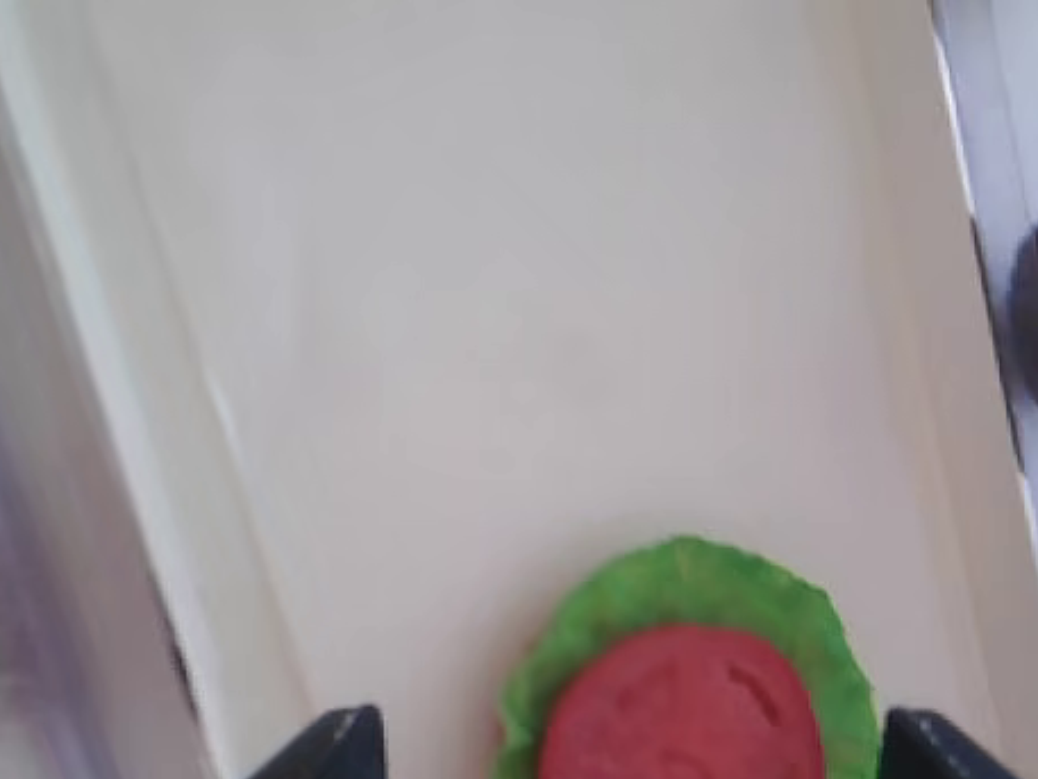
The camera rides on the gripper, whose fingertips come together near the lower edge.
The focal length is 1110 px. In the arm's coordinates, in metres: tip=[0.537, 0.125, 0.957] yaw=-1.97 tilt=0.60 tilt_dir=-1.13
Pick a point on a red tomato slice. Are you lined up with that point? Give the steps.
Red tomato slice: pixel (682, 766)
Going straight down, the gripper lands at: (339, 645)
Offset right in the picture ~ 0.082 m
Offset up in the picture ~ -0.032 m
Picture right, in the arm's axes = (cos(yaw), sin(yaw)) = (cos(-1.97), sin(-1.97)) = (-0.389, -0.921)
Picture up, in the arm's axes = (-sin(yaw), cos(yaw)) = (0.921, -0.389)
Move = offset right * picture right + offset up * picture up = 0.082 * (-0.389, -0.921) + (-0.032) * (0.921, -0.389) = (-0.061, -0.063) m
Goal = tip + move = (0.537, 0.125) + (-0.061, -0.063) = (0.476, 0.062) m
Length of the move = sqrt((-0.061)**2 + (-0.063)**2) = 0.088 m
Lined up (within 0.02 m)? 0.088 >= 0.02, so no
